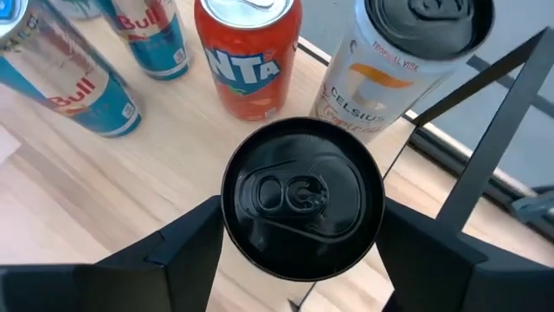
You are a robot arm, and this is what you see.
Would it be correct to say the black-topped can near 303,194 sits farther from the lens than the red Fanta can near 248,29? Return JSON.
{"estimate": "no"}
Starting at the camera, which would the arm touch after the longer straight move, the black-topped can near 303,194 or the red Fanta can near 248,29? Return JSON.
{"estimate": "the red Fanta can"}
